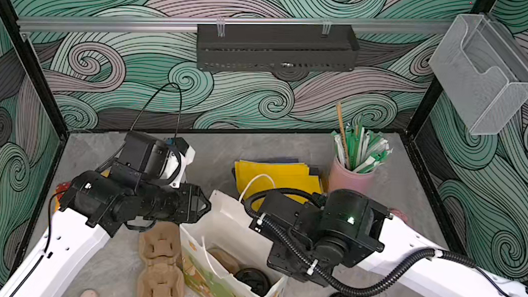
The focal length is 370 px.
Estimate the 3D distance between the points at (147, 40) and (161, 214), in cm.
61.3
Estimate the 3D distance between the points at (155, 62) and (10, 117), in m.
0.42
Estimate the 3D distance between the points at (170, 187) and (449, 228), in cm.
87.5
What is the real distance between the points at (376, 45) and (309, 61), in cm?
24.7
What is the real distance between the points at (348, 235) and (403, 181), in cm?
80.4
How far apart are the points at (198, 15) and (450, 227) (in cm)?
92.6
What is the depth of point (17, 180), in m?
1.02
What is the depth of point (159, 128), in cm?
124.5
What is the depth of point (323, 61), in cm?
93.5
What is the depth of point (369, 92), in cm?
116.2
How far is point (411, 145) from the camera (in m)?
1.26
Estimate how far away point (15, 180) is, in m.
1.01
